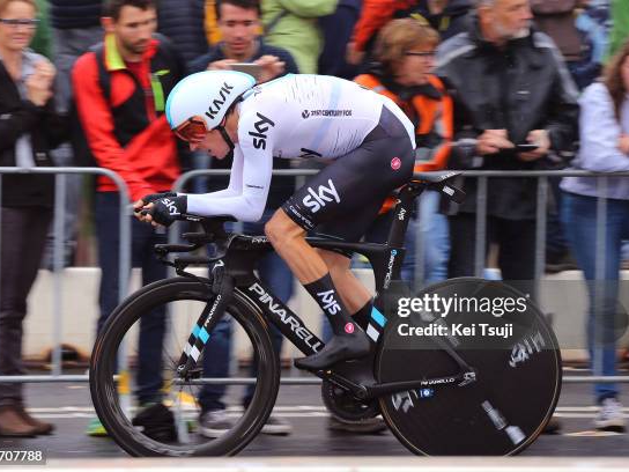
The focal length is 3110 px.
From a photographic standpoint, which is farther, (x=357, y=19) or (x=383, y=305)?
(x=357, y=19)

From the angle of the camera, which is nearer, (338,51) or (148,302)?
(148,302)

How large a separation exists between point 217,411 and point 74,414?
2.39 m

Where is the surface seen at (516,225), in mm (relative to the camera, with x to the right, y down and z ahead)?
(969, -53, 14936)

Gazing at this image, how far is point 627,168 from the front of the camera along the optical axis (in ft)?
47.8

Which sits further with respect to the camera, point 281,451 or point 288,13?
point 288,13

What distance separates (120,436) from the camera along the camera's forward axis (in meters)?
12.4

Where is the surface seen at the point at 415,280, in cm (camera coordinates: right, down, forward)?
(48, 21, 1466)

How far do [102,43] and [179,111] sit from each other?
259 centimetres

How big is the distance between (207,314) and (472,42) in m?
3.05

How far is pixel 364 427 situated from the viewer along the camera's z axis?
570 inches

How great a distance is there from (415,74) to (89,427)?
228 centimetres

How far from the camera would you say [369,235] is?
1433 centimetres

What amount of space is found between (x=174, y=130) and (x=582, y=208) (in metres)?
3.10

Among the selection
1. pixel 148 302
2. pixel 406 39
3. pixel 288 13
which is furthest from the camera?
pixel 288 13

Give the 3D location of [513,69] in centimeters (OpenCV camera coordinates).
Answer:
(96, -80, 1492)

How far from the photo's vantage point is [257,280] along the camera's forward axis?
12.7 meters

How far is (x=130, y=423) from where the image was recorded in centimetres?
1256

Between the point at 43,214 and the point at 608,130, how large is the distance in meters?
2.69

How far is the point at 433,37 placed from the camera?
48.6 ft

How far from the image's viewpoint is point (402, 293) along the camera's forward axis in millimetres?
12827

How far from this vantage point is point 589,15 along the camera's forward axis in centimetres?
1975

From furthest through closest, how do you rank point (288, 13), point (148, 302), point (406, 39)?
point (288, 13), point (406, 39), point (148, 302)
